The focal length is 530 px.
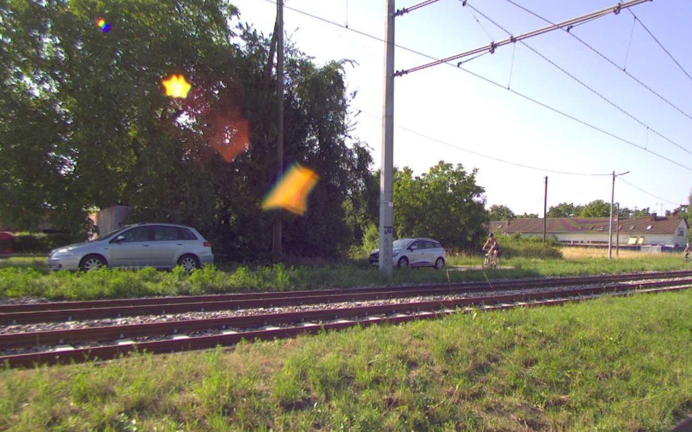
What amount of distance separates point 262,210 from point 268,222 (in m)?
0.54

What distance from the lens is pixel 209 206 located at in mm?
19993

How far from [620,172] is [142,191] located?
1616 inches

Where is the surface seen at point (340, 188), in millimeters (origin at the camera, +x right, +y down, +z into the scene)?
(-242, -1204, 24172)

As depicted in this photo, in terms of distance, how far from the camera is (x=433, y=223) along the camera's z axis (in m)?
44.7

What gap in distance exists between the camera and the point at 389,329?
6.94m

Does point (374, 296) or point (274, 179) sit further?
point (274, 179)

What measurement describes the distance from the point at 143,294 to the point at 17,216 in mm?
12534

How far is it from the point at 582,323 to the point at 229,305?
545cm

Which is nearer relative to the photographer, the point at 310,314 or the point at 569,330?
the point at 569,330

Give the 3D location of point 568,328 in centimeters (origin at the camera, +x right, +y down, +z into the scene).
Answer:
(268, 130, 625)

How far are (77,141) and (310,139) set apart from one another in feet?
29.0

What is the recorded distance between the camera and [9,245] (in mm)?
30574

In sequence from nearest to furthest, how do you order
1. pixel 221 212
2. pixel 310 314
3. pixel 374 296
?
1. pixel 310 314
2. pixel 374 296
3. pixel 221 212

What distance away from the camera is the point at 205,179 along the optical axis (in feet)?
69.0

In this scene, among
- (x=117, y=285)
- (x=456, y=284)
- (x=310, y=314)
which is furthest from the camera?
(x=456, y=284)

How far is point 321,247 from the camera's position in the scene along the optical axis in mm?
23435

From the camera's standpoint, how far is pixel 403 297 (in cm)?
1136

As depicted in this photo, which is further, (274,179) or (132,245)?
(274,179)

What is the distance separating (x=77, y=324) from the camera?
6.69 m

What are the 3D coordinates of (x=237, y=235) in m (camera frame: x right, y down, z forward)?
(-4.47, 0.79, 21.94)

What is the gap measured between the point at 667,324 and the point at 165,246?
43.8ft

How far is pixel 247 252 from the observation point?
70.5 feet
